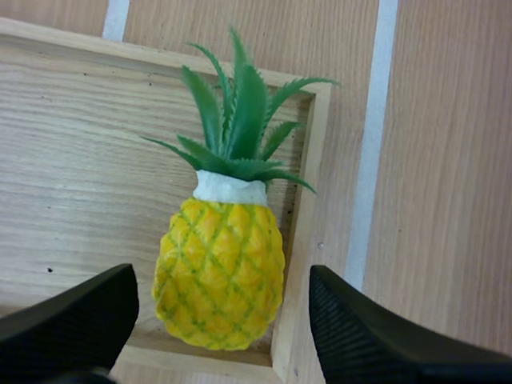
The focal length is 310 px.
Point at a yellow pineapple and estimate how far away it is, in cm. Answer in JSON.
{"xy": [220, 271], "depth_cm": 11.5}
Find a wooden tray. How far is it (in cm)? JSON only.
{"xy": [72, 160], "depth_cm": 17.0}
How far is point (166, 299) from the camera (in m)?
0.120
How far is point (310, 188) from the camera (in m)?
0.144
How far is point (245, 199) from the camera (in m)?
0.127
